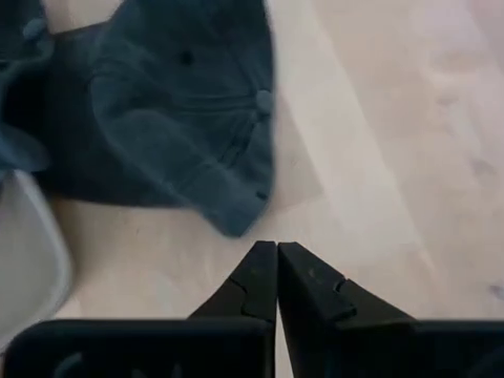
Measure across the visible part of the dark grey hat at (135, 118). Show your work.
Real span ≈ 15.1 cm
Edges: (43, 118), (270, 118)
Span in the image = 270 − 43 = 227 px
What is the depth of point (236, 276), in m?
0.076
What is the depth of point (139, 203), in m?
0.241
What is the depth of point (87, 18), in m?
0.288
